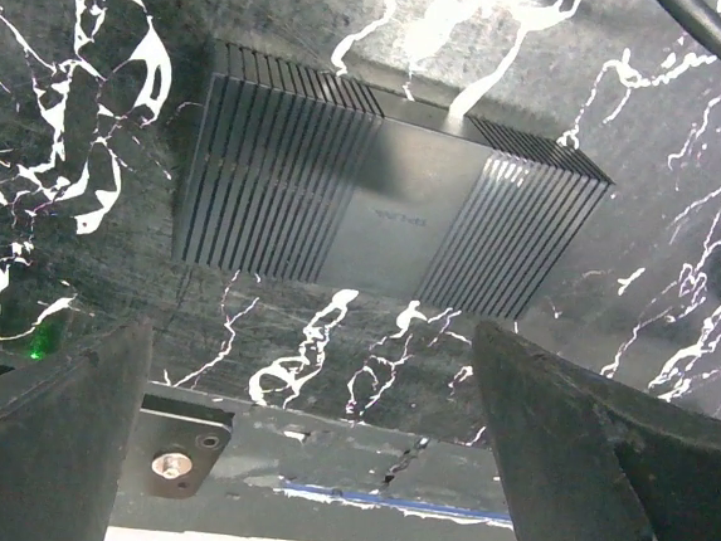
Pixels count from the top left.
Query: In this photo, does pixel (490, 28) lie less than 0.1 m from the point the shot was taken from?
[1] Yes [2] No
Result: [2]
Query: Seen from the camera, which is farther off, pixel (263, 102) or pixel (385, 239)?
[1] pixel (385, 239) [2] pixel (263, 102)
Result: [1]
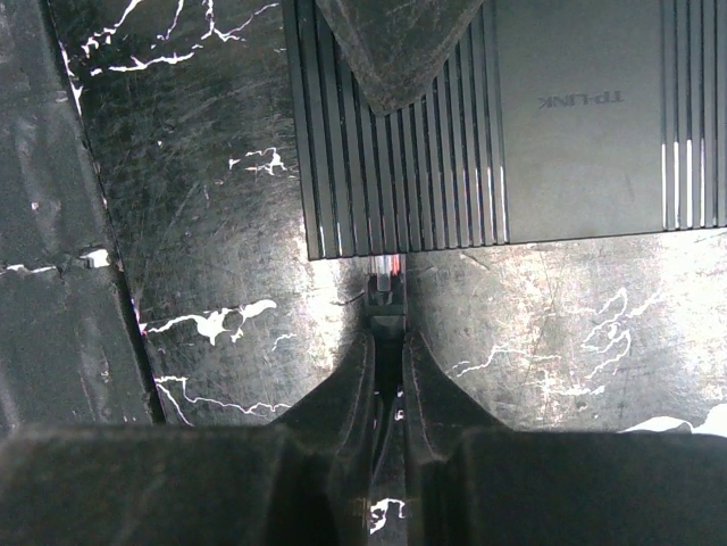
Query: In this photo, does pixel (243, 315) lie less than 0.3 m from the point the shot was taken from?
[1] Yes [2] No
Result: [1]
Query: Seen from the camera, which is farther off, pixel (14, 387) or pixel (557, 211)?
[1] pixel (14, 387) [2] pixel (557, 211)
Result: [1]
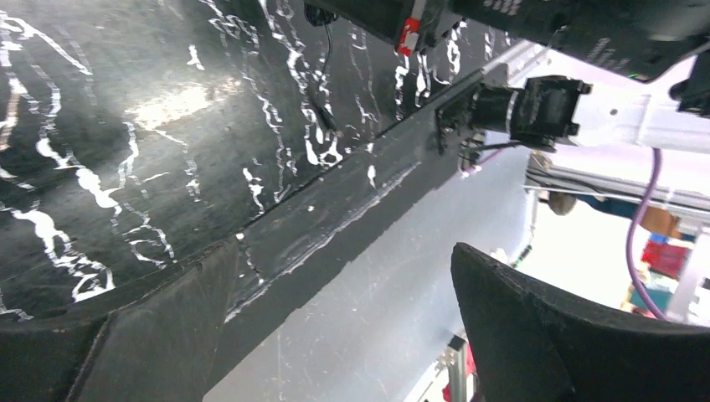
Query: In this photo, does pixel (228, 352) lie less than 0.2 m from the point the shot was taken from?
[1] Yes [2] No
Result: [2]
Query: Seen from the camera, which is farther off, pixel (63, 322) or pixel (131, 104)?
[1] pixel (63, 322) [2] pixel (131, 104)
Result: [2]
